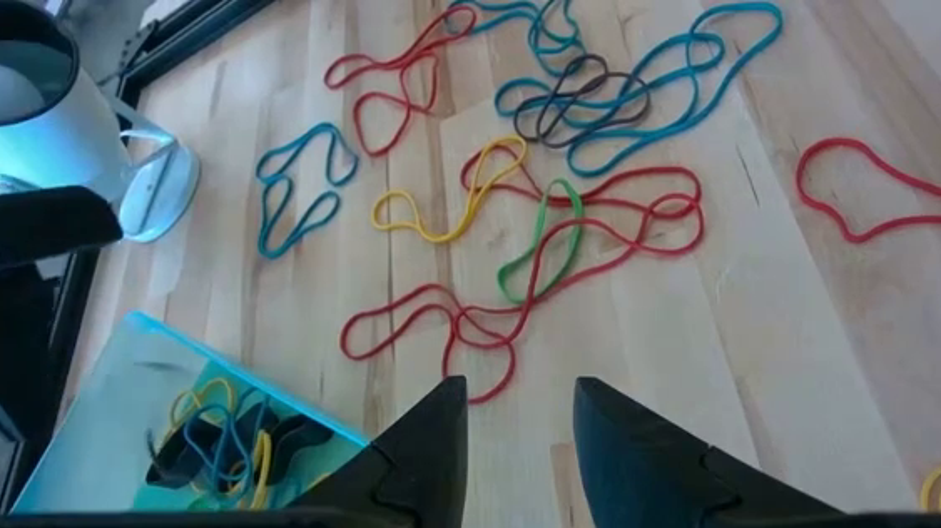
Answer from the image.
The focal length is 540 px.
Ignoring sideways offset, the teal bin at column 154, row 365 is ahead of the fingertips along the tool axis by 24.7 centimetres.
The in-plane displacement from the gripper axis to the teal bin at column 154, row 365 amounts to 23.7 centimetres left and 11.5 centimetres down.
